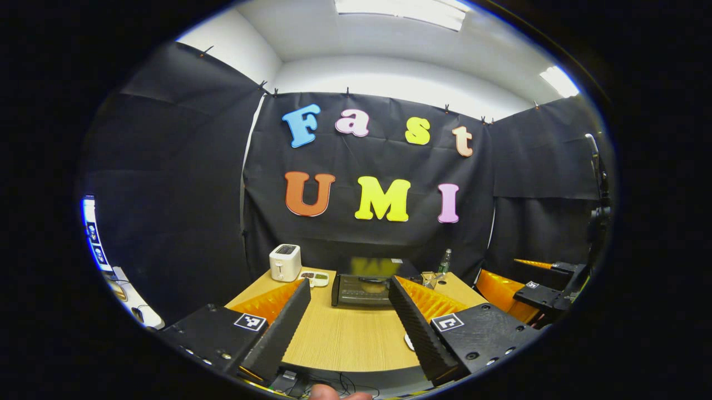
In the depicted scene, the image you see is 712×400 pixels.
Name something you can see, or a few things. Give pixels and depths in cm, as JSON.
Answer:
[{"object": "white toaster", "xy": [285, 261], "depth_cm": 68.7}, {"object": "bottle", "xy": [443, 260], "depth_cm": 81.1}, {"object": "black electric oven", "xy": [364, 287], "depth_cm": 55.2}, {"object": "small divided dish", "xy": [314, 276], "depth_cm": 79.3}]

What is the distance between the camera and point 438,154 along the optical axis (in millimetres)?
1044

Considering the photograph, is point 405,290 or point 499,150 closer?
point 405,290

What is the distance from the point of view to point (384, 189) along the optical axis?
41.23 inches

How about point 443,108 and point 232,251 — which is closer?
point 232,251

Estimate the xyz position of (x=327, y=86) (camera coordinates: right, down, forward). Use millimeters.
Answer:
(-204, -978, 1025)

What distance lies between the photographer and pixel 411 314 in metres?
0.09

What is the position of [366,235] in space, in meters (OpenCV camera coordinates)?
(0.065, 0.210, 1.025)

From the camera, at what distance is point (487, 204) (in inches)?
39.52

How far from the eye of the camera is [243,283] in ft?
2.78

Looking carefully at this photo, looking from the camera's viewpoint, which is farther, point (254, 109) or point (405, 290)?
point (254, 109)

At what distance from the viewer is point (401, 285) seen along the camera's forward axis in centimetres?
12.4

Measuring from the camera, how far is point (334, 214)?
40.25 inches

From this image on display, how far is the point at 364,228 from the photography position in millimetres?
1029

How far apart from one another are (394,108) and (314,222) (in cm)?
101.6

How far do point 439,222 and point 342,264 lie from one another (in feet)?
2.32

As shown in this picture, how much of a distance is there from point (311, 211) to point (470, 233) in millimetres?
1049

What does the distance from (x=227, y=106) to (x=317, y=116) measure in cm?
58.8
